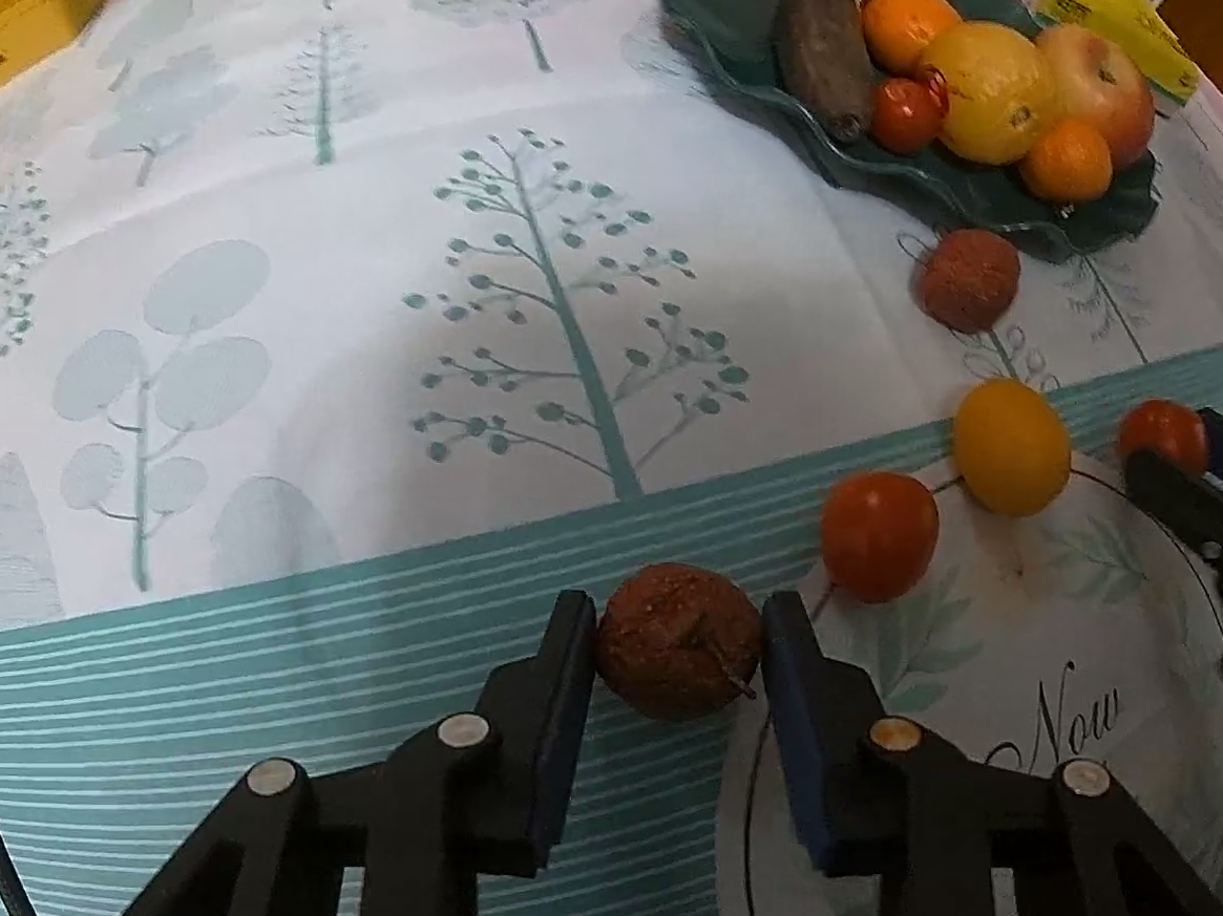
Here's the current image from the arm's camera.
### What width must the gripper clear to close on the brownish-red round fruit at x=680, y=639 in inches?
about 1.2 inches

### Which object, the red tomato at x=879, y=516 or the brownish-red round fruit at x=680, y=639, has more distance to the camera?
the red tomato

